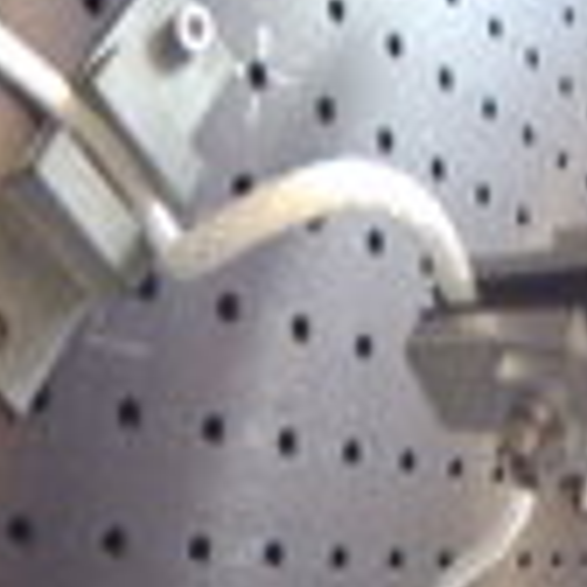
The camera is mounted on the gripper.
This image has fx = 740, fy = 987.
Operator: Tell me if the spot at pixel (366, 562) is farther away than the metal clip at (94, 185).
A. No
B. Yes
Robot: B.
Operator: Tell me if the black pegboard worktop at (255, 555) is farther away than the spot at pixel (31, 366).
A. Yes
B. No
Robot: A.
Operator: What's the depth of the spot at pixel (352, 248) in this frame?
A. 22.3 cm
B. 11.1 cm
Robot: A.
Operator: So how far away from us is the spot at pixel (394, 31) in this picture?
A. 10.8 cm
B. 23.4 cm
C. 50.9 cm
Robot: B.
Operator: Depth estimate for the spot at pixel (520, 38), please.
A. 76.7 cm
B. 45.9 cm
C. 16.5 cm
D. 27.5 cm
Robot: D.
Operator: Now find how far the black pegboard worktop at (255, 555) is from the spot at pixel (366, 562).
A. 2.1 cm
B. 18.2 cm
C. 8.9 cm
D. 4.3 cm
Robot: D.
